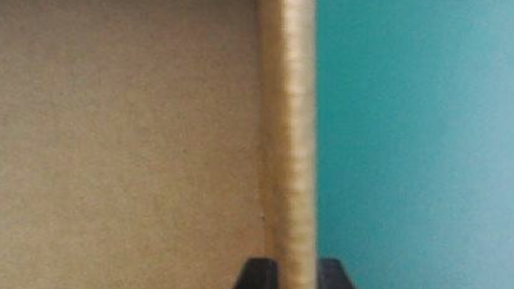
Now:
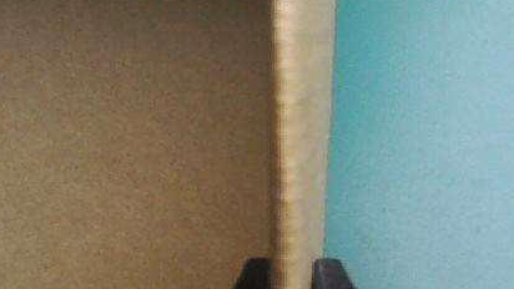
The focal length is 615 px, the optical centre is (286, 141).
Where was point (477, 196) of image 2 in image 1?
[466, 208]
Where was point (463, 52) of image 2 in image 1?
[453, 77]
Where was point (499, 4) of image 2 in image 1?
[487, 29]
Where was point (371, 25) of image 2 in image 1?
[370, 60]
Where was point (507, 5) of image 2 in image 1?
[494, 29]
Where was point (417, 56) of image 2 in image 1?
[411, 84]
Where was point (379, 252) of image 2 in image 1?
[378, 264]
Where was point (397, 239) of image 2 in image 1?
[393, 252]
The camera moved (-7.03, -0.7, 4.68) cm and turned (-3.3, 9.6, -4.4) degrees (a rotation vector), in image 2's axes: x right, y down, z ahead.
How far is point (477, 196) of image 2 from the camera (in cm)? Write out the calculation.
Match in image 1: (466, 208)
Lens distortion: small
With the camera's turn undone = (466, 208) rotated by (3.3, -9.6, 4.4) degrees = (354, 180)
Disparity in x = 354 - 477 = -123 px
Pixels from centre = 354 - 286 = 68 px
Depth = (focal length * move right - pixels from centre * move ahead) / disparity = (615 * (-7.03) - 68 * 4.68) / (-123) = (-4323.45 - 318.24) / (-123) = -4641.69 / (-123) = 37.7 cm
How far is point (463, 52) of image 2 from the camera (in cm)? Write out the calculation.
Match in image 1: (453, 77)
Lens distortion: small
With the camera's turn undone = (453, 77) rotated by (3.3, -9.6, 4.4) degrees = (353, 52)
Disparity in x = 353 - 463 = -110 px
Pixels from centre = 353 - 286 = 67 px
Depth = (focal length * move right - pixels from centre * move ahead) / disparity = (615 * (-7.03) - 67 * 4.68) / (-110) = (-4323.45 - 313.56) / (-110) = -4637.01 / (-110) = 42.2 cm
